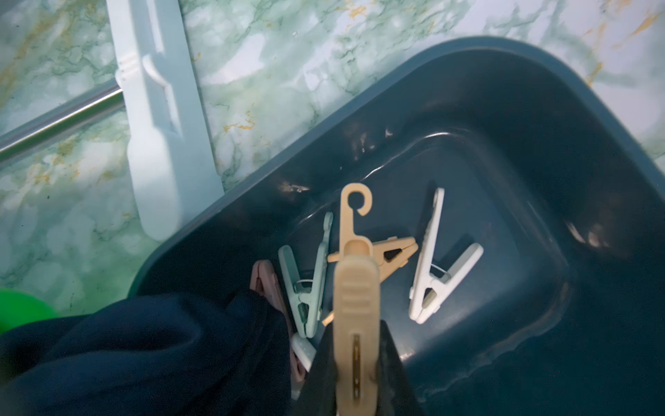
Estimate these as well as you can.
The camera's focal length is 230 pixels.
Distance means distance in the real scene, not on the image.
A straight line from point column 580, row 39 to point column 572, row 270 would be 14 cm long.
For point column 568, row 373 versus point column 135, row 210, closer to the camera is point column 568, row 373.
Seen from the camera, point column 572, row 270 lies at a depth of 14 cm.
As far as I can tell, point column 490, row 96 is 12 cm from the camera.
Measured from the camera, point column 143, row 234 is 20 cm away.
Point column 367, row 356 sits 7 cm from the camera.
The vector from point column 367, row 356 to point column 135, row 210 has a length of 24 cm.
